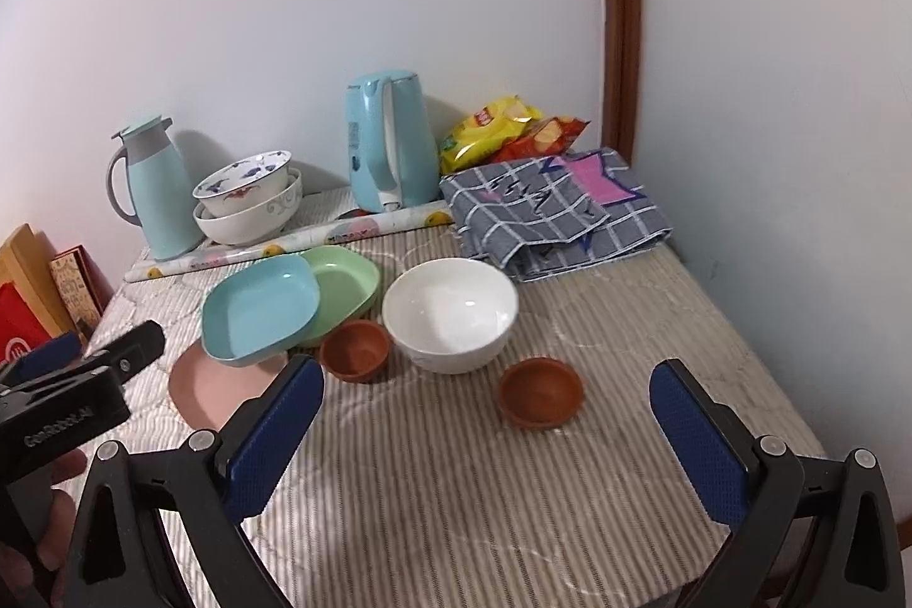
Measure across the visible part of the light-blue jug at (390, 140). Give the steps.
Physical span ~ 12.6 cm
Edges: (348, 147), (432, 134)
Span in the image = sqrt((432 - 348)**2 + (147 - 134)**2) = 85 px
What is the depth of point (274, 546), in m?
0.206
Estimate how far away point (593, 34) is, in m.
0.644
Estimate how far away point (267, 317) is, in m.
0.370
